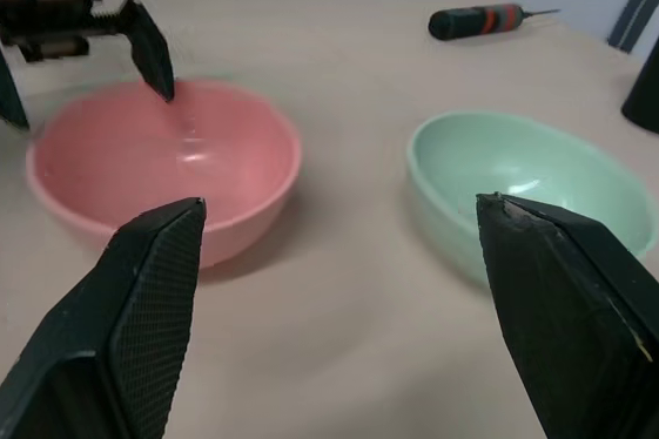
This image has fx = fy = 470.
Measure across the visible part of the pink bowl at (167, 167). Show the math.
Actual size ~ 12.9 cm
Edge pixels: (32, 145), (292, 188)
Apparent size = sqrt((292 - 32)**2 + (188 - 145)**2) = 264 px
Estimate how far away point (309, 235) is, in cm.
26.8
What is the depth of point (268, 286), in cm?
23.6
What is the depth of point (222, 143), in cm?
29.8
